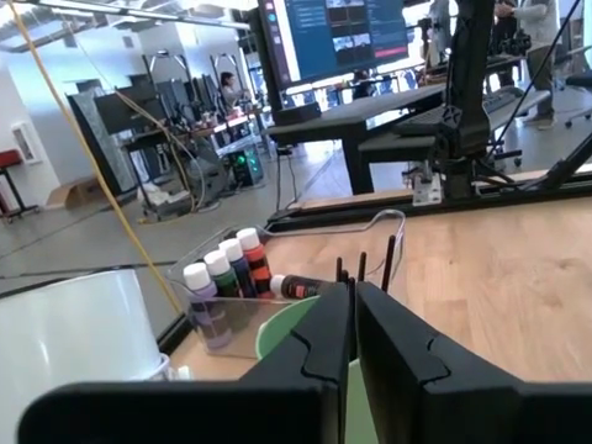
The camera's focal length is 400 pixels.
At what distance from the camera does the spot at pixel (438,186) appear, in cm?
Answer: approx. 77 cm
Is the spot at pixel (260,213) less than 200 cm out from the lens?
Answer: no
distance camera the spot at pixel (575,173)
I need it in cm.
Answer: approx. 67 cm
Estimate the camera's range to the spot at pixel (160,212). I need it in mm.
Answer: approx. 4631 mm
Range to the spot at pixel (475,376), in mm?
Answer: approx. 58 mm
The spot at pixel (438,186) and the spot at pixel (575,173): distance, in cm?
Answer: approx. 23 cm
